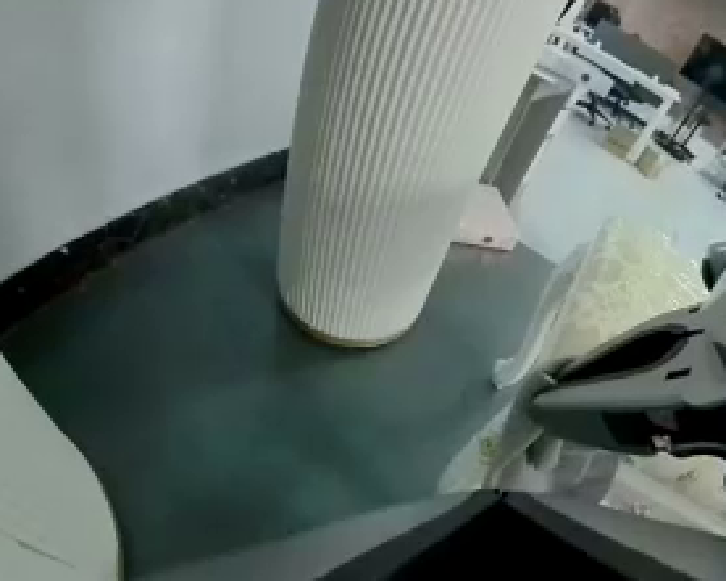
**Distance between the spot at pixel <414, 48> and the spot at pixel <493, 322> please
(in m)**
about 0.609 meters

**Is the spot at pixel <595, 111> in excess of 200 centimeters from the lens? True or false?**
true

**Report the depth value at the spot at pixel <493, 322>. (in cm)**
about 83.6 centimeters

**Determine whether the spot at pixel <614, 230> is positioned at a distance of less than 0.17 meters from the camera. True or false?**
false

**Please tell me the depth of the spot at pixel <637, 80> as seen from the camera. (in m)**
about 2.659 meters

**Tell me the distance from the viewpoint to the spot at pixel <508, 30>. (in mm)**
about 362 millimeters

